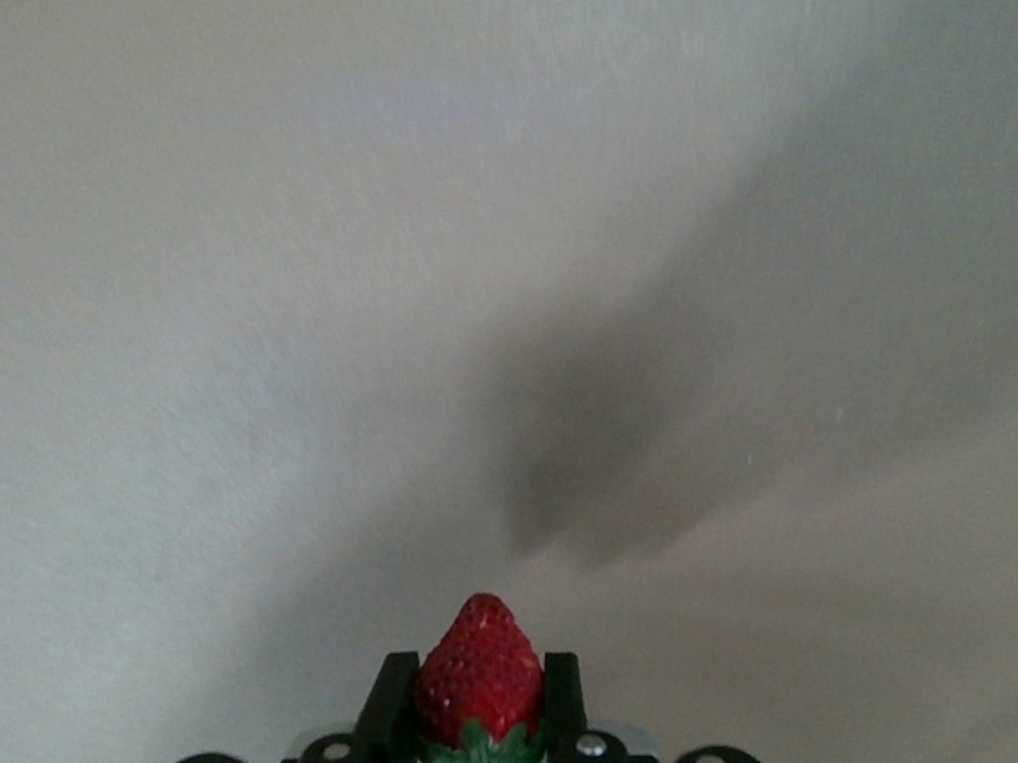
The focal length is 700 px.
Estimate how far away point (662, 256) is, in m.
0.18
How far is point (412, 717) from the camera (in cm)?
14.5
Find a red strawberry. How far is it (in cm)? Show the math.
Location: (482, 690)
Edge pixels: (414, 690), (543, 686)
Size in pixels = √((543 - 414)² + (690 - 686)²) = 129 px
Real size ≈ 2.6 cm
Distance from the camera = focal length · real size / size in pixels = 700 · 2.6 / 129 = 14.1 cm
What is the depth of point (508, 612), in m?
0.15
